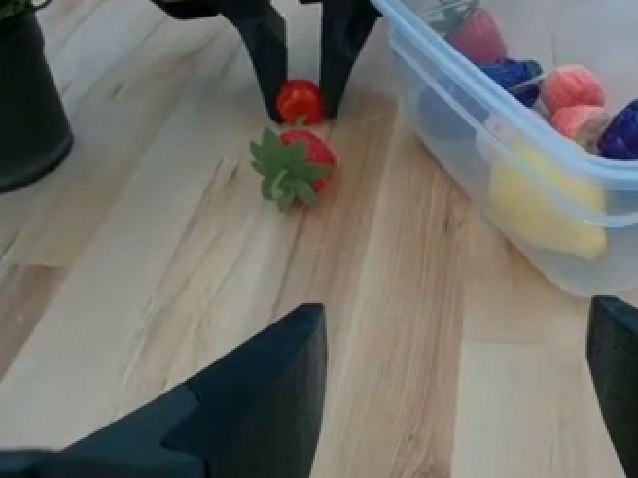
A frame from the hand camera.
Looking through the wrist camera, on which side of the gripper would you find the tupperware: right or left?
right

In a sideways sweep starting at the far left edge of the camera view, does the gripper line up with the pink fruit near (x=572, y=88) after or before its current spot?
after

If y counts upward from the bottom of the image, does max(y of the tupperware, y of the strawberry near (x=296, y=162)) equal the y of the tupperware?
yes

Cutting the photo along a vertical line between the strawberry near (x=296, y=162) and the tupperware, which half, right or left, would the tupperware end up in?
right

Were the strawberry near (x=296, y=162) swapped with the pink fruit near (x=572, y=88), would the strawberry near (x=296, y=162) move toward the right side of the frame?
yes

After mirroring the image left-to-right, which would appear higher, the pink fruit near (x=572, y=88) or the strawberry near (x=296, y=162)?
the pink fruit

